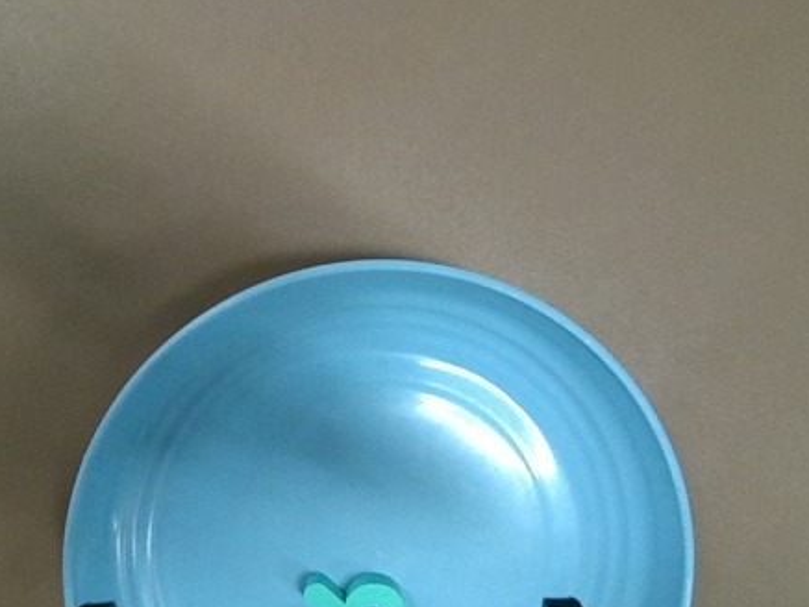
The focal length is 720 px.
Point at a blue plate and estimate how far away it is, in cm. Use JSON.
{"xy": [397, 402], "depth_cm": 23.7}
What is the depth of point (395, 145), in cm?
23.4
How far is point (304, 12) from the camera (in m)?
0.228
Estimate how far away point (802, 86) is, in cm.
23.8
